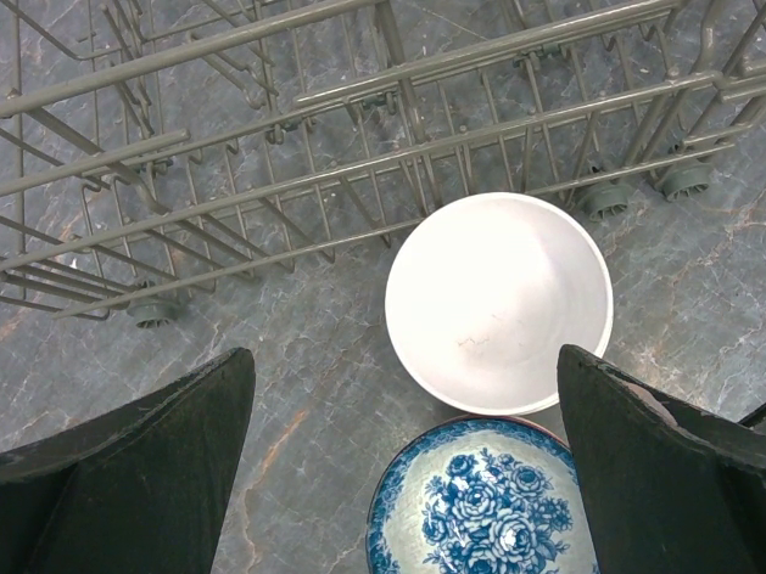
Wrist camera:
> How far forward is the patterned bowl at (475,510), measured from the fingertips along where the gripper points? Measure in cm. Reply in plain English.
Moving straight along its axis, the tool tip reaches the level of the patterned bowl at (475,510) after 1.3 cm.
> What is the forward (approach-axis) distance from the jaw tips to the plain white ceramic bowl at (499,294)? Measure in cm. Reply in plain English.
Projected onto the approach axis, the distance from the fingertips to the plain white ceramic bowl at (499,294) comes to 11.0 cm.
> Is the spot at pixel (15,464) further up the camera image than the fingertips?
No.
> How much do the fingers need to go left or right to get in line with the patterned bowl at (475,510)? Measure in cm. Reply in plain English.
The lateral offset of the patterned bowl at (475,510) from the gripper fingertips is 3.9 cm right.
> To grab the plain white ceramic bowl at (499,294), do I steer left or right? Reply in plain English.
For alignment with the plain white ceramic bowl at (499,294), the direction of travel is right.
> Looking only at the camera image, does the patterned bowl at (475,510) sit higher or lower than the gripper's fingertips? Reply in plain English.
The patterned bowl at (475,510) is lower in the camera image.
